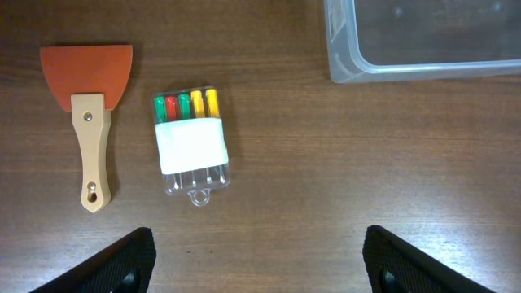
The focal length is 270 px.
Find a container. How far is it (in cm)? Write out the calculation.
Location: (187, 116)
Opposite edges: (183, 89), (200, 206)
Apparent span = √((200 - 183)² + (206 - 89)²) = 118 px
Actual span ≈ 13.2 cm
Depth = focal length · actual span / apparent span = 270 · 13.2 / 118 = 30.2 cm
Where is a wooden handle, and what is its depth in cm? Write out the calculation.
Location: (91, 116)
Opposite edges: (89, 94), (99, 208)
Apparent span = √((99 - 89)² + (208 - 94)²) = 114 px
Actual span ≈ 12.4 cm
Depth = focal length · actual span / apparent span = 270 · 12.4 / 114 = 29.4 cm
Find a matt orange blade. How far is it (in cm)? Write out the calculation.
Location: (85, 69)
Opposite edges: (46, 79), (127, 77)
Apparent span = √((127 - 46)² + (79 - 77)²) = 81 px
Actual span ≈ 8.7 cm
Depth = focal length · actual span / apparent span = 270 · 8.7 / 81 = 29.0 cm
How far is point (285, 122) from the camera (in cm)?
30.8
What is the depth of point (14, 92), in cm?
29.5
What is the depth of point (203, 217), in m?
0.306
